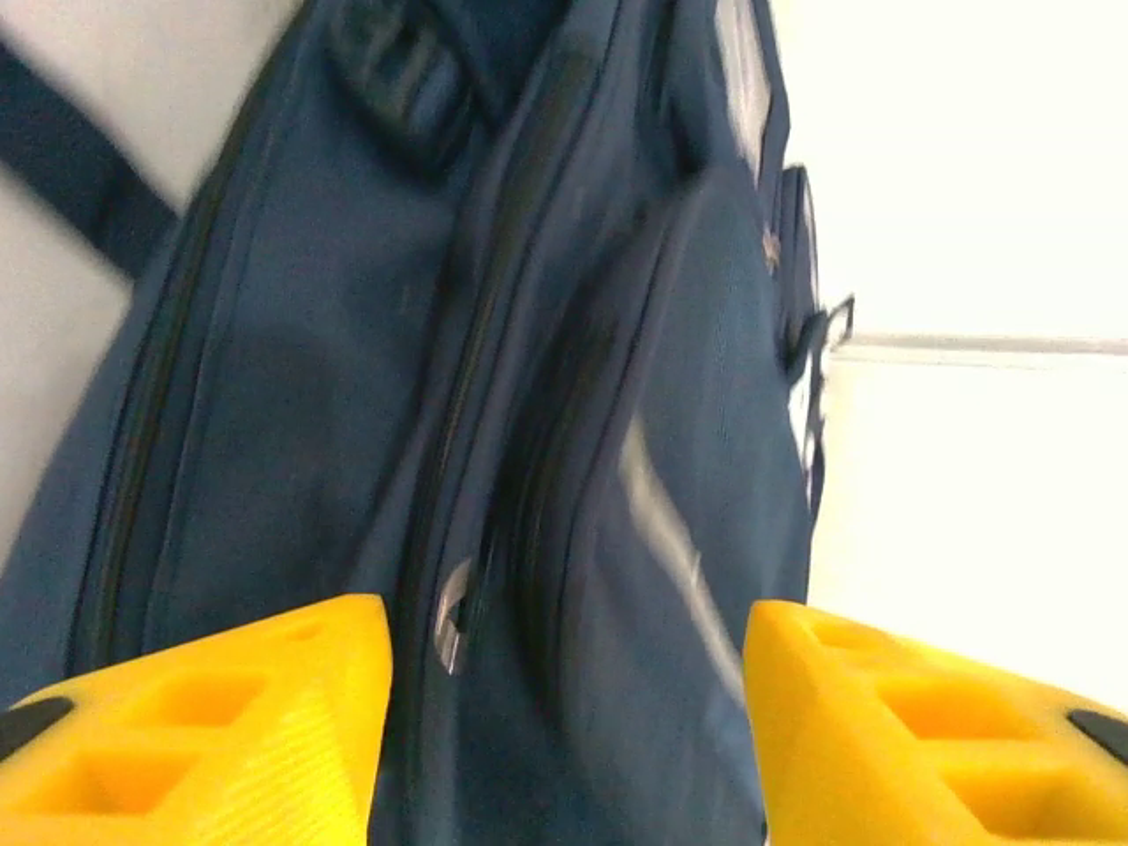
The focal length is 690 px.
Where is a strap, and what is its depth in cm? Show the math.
Position in the image: (57, 150)
Edge pixels: (38, 192), (97, 129)
Span in pixels = sqrt((97 - 38)**2 + (192 - 129)**2) = 86 px
Real span ~ 1.9 cm
Depth = focal length * real span / span in pixels = 690 * 1.9 / 86 = 15.2 cm
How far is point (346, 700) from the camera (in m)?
0.078
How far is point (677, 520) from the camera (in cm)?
18.3
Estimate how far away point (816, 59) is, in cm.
48.3
